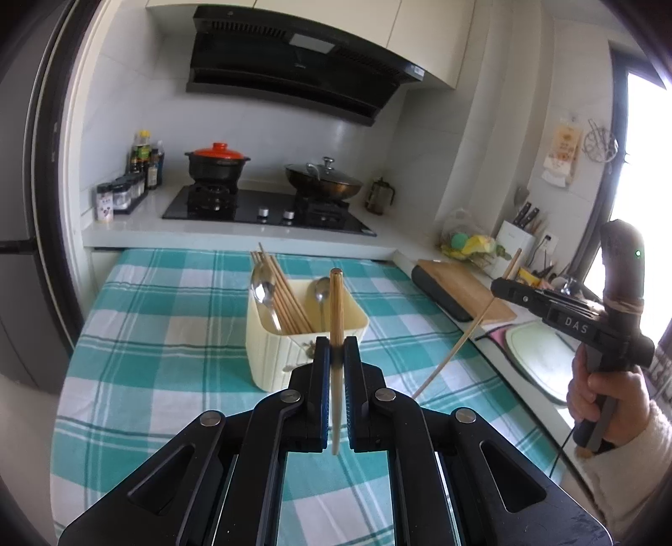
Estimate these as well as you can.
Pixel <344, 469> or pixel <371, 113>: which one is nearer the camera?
The nearer one is pixel <344, 469>.

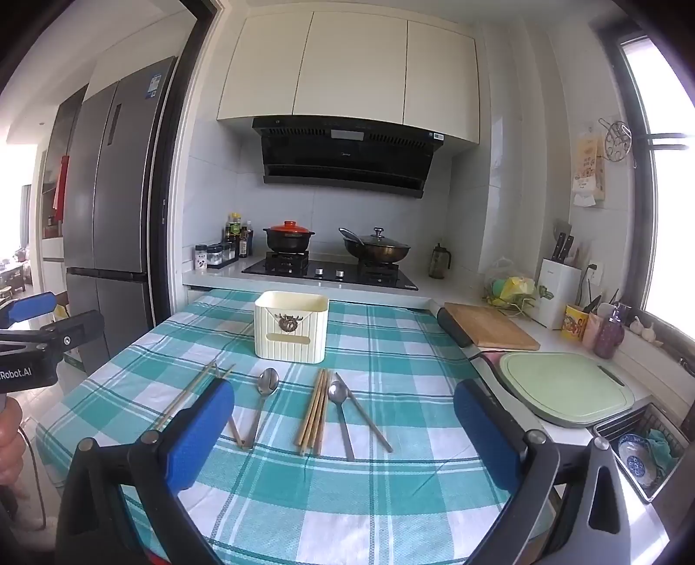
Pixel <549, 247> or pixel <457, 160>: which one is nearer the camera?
The nearer one is pixel <549, 247>.

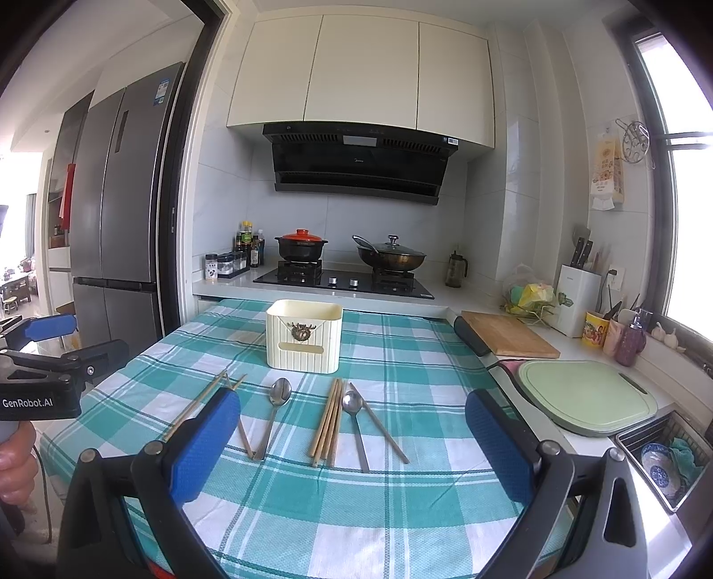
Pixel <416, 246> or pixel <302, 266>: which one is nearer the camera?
The nearer one is pixel <302, 266>.

